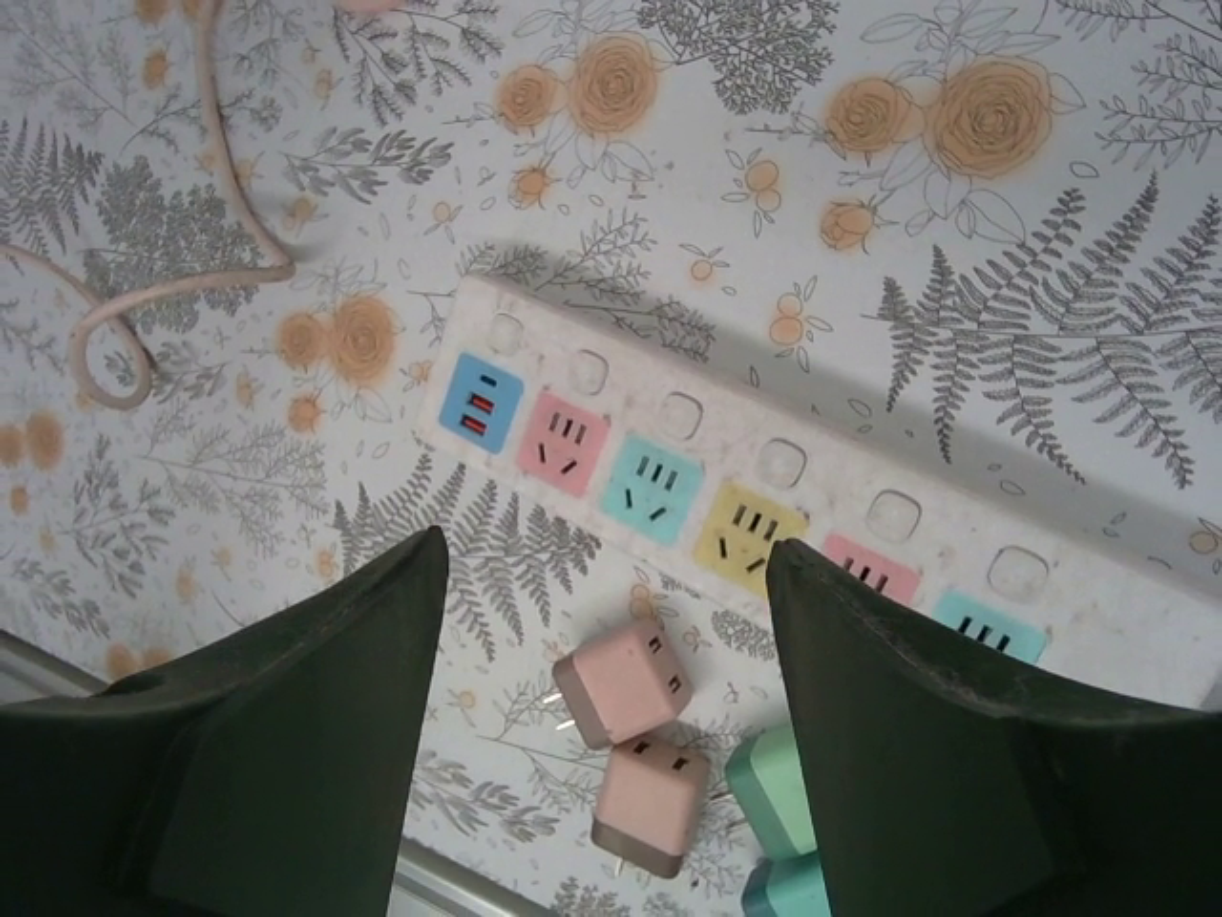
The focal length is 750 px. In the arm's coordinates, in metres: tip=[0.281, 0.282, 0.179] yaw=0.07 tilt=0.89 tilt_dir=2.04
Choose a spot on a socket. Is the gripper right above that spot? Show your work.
Socket: at (764, 501)
Spot straight below the gripper: (773, 487)
Gap right in the image: about -0.003 m
Gap up in the image: about -0.005 m
Image right, in the arm's axes = (cos(yaw), sin(yaw)) = (cos(0.07), sin(0.07)) = (0.998, 0.070)
Image up, in the arm's axes = (-sin(yaw), cos(yaw)) = (-0.070, 0.998)
Move = gap right * image right + gap up * image up = -0.003 * (0.998, 0.070) + (-0.005) * (-0.070, 0.998) = (-0.003, -0.005) m
Goal = tip + move = (0.281, 0.282) + (-0.003, -0.005) = (0.278, 0.277) m
Length of the move = sqrt((-0.003)^2 + (-0.005)^2) = 0.006 m
Lined up (within 0.02 m)? 0.006 < 0.02, so yes
